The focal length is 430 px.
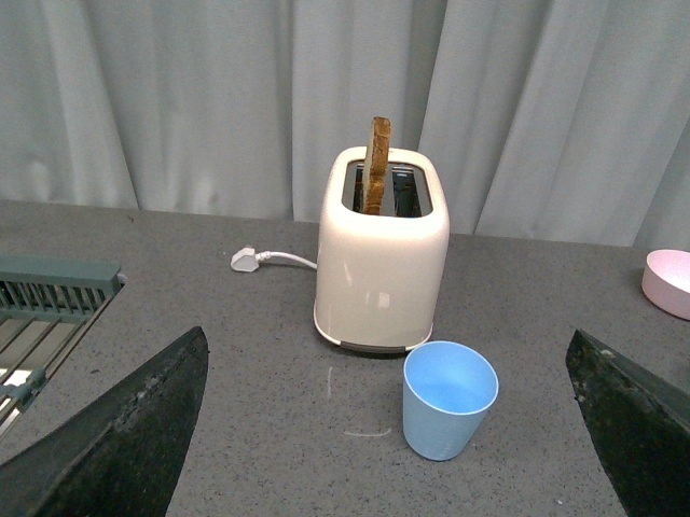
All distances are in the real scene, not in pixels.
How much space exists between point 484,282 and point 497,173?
17.2 cm

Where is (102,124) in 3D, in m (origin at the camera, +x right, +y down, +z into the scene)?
(-0.369, -0.215, 0.652)

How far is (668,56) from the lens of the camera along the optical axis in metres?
0.562

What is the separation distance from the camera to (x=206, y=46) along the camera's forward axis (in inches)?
23.40

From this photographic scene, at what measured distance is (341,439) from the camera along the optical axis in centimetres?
39.2

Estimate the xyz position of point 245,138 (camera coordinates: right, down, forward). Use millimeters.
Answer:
(-154, -196, 666)

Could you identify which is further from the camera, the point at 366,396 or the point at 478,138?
the point at 478,138

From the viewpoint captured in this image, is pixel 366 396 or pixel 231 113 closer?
pixel 366 396

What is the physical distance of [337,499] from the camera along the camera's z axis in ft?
1.139

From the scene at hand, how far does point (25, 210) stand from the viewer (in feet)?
2.378

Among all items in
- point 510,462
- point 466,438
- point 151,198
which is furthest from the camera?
point 151,198

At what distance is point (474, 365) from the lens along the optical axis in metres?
0.381

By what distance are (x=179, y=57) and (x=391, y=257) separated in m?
0.446

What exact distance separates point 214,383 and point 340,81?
434 millimetres

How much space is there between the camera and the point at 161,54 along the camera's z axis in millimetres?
605

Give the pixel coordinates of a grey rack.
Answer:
(44, 308)

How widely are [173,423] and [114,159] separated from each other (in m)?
0.719

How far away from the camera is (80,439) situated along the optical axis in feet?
0.212
